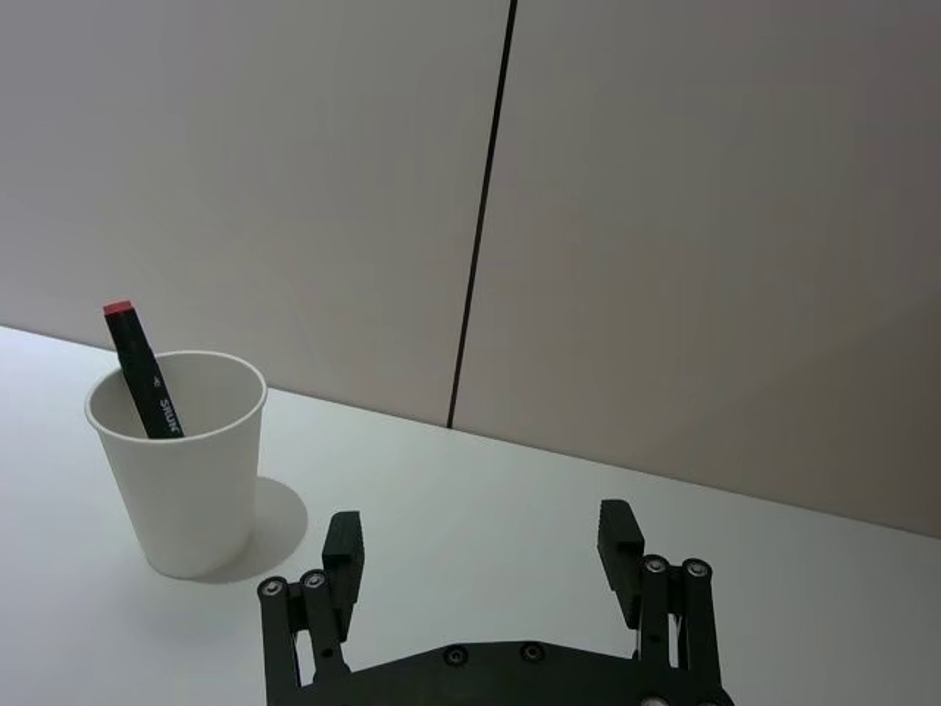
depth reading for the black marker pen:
32.0 cm
